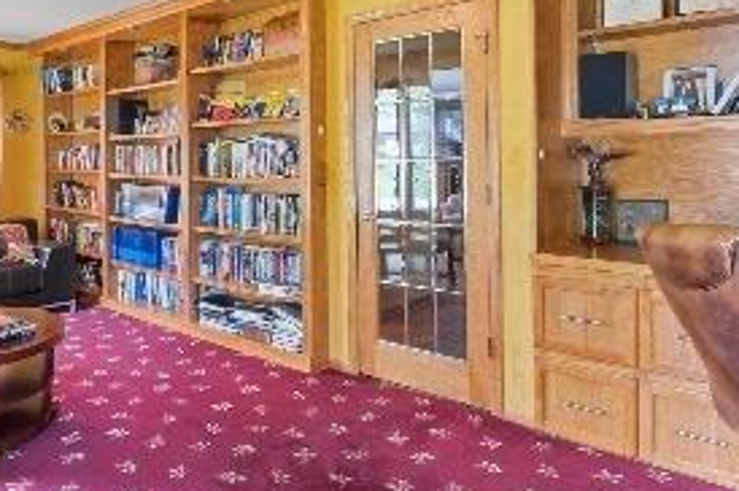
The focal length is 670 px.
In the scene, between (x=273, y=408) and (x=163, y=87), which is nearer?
(x=273, y=408)

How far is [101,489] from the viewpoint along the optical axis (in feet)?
7.83

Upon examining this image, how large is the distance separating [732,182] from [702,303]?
1311mm

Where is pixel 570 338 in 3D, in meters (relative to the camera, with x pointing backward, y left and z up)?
(-3.04, -0.77, -0.35)

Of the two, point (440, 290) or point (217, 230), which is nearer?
point (440, 290)

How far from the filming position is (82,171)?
529cm

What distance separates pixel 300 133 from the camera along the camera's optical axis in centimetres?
368

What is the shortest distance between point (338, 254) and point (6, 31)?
336 centimetres

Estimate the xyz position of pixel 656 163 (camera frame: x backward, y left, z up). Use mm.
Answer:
(-3239, -1216, 393)

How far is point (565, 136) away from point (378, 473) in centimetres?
165

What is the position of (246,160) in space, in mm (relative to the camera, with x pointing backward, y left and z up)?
(-4128, 792, 544)

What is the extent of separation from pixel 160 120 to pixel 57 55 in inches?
61.1

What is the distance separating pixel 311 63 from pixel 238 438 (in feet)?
6.37

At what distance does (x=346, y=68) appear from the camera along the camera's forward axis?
3.62 meters

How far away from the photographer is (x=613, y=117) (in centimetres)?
303

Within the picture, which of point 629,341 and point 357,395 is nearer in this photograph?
point 629,341

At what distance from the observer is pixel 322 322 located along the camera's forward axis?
3.85 m

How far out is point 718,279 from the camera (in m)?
1.93

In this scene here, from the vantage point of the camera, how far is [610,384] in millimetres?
2972

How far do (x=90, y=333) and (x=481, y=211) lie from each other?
2.70 meters

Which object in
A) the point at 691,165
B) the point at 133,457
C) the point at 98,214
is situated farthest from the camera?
the point at 98,214

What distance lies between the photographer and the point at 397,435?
3.03 meters

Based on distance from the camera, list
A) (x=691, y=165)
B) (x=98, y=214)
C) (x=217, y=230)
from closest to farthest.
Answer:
1. (x=691, y=165)
2. (x=217, y=230)
3. (x=98, y=214)
